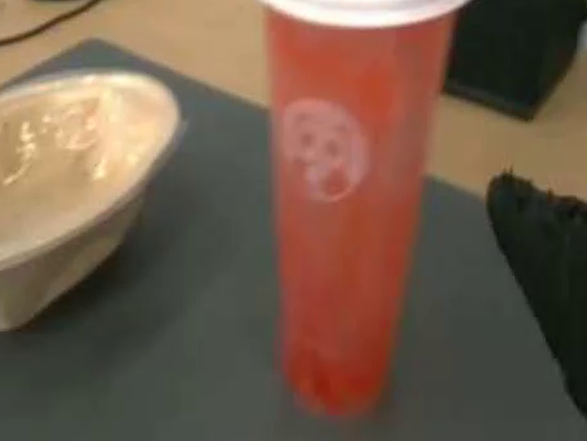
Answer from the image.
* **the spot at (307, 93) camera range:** 25.8 centimeters
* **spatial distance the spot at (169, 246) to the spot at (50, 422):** 13.4 centimeters
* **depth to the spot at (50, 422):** 33.8 centimeters
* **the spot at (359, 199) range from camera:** 27.7 centimeters
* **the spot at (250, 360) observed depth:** 37.3 centimeters
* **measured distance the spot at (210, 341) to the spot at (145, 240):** 9.4 centimeters
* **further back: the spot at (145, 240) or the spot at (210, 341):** The spot at (145, 240)
